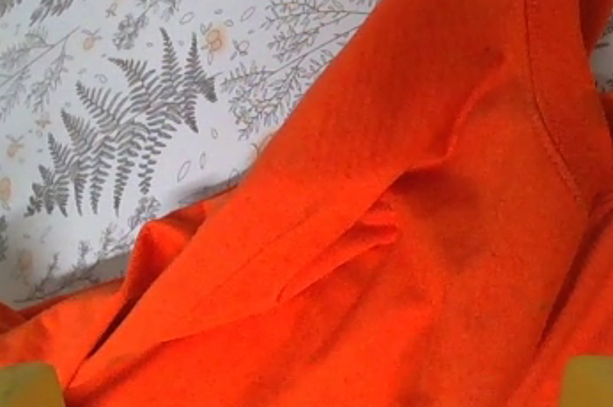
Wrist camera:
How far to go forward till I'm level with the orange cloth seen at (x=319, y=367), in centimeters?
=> 14.1 centimeters
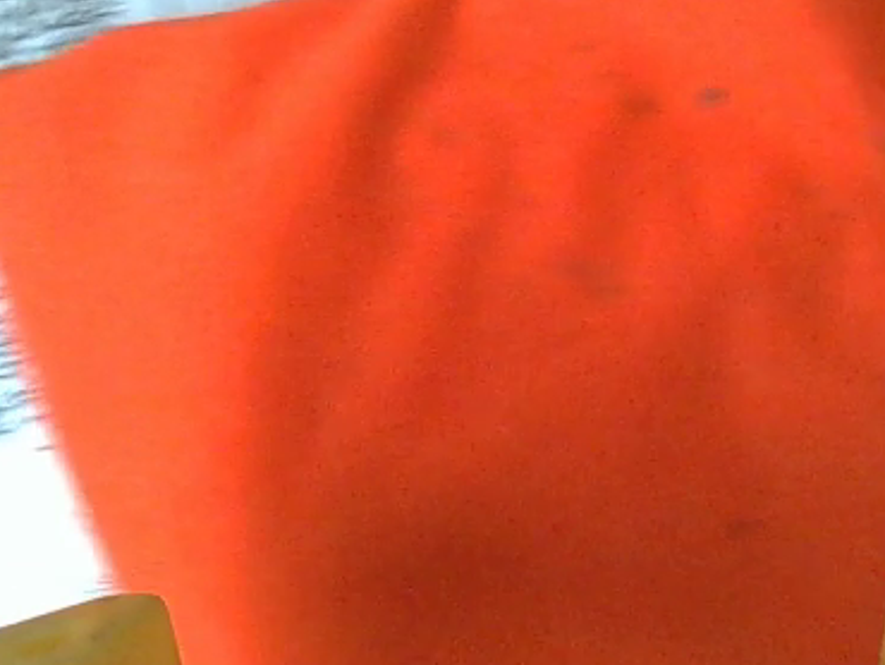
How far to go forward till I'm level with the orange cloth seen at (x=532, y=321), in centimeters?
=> 5.5 centimeters
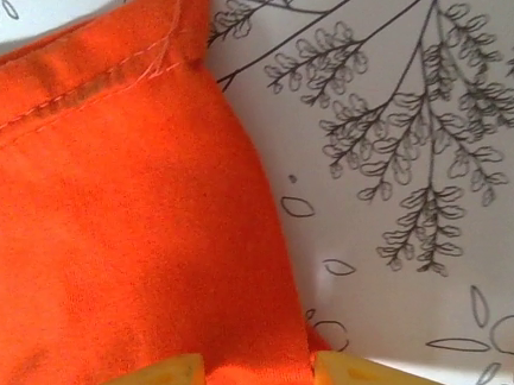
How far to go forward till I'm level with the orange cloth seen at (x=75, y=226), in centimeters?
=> 2.3 centimeters
